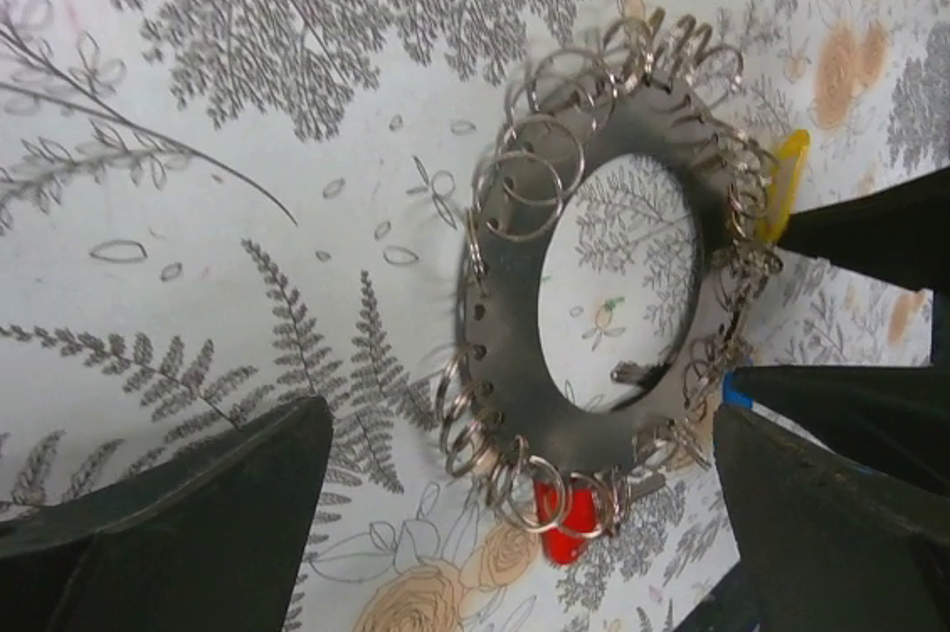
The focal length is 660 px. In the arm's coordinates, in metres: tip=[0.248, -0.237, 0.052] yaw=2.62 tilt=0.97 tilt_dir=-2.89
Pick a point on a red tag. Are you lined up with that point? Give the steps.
Red tag: at (575, 520)
Where the gripper would land if lowered straight down: (425, 381)
Gap right in the picture ≈ 0.059 m
Gap up in the picture ≈ -0.065 m
Picture right, in the arm's axes = (cos(yaw), sin(yaw)) = (cos(2.62), sin(2.62)) = (-0.867, 0.498)
Picture up, in the arm's axes = (-sin(yaw), cos(yaw)) = (-0.498, -0.867)
Move = gap right * picture right + gap up * picture up = 0.059 * (-0.867, 0.498) + (-0.065) * (-0.498, -0.867) = (-0.019, 0.086) m
Goal = tip + move = (0.248, -0.237) + (-0.019, 0.086) = (0.229, -0.151) m
Length of the move = sqrt((-0.019)^2 + 0.086^2) = 0.088 m
Lined up (within 0.02 m)? 0.088 >= 0.02, so no
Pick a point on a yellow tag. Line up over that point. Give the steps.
Yellow tag: at (784, 179)
Where the gripper would land if lowered straight down: (425, 381)
Gap right in the picture ≈ 0.177 m
Gap up in the picture ≈ 0.049 m
Picture right, in the arm's axes = (cos(yaw), sin(yaw)) = (cos(2.62), sin(2.62)) = (-0.867, 0.498)
Picture up, in the arm's axes = (-sin(yaw), cos(yaw)) = (-0.498, -0.867)
Move = gap right * picture right + gap up * picture up = 0.177 * (-0.867, 0.498) + 0.049 * (-0.498, -0.867) = (-0.178, 0.046) m
Goal = tip + move = (0.248, -0.237) + (-0.178, 0.046) = (0.070, -0.191) m
Length of the move = sqrt((-0.178)^2 + 0.046^2) = 0.184 m
Lined up before moving (within 0.02 m)? 0.184 >= 0.02, so no
